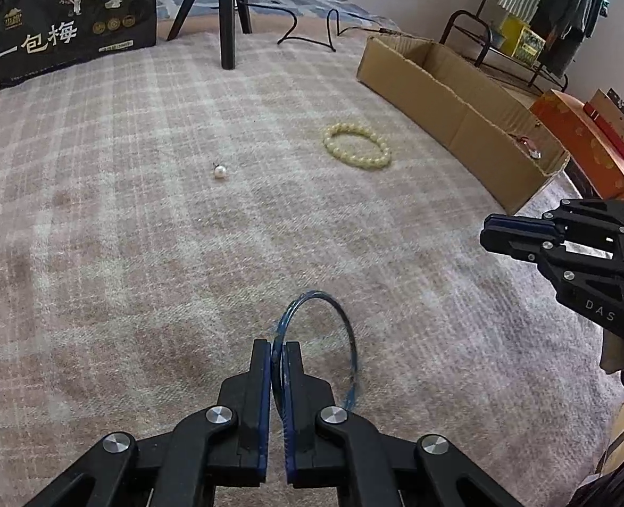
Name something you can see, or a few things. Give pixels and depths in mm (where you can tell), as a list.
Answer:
- plaid blanket (86,251): 164 mm
- thin blue bangle (347,336)

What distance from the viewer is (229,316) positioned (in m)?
0.169

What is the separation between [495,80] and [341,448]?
8.237 ft

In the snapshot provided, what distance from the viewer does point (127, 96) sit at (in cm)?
25.7

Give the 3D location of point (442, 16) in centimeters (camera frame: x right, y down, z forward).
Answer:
(95.7, -162.7, 169.1)

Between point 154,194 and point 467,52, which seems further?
point 467,52

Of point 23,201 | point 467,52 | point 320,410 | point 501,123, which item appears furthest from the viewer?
point 467,52

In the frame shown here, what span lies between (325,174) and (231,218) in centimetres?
8.4

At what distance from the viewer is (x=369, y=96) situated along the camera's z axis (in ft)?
1.150

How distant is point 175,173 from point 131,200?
38 mm

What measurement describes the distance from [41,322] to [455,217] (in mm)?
310

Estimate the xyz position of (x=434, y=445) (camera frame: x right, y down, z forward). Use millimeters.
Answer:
(29, 43, 62)

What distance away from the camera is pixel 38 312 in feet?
0.441

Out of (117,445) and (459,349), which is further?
(459,349)

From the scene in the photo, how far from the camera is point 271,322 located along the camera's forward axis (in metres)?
0.174

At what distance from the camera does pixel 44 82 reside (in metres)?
0.253

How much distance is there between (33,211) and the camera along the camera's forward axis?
16.5 centimetres

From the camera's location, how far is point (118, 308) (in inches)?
6.02
